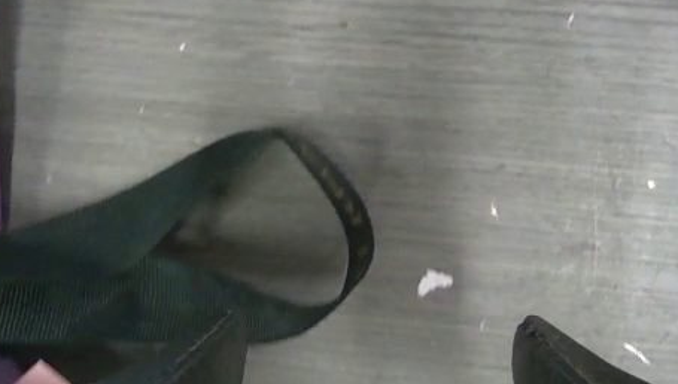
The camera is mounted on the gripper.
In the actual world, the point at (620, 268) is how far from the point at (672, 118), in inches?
2 inches
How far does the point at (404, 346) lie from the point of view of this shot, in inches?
7 inches
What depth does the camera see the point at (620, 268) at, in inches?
7 inches
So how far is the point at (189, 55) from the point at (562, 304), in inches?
5 inches
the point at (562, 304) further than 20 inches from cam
Nope
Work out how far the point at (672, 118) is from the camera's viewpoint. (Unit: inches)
7 inches
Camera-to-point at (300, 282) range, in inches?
8 inches
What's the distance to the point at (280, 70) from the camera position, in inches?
7 inches
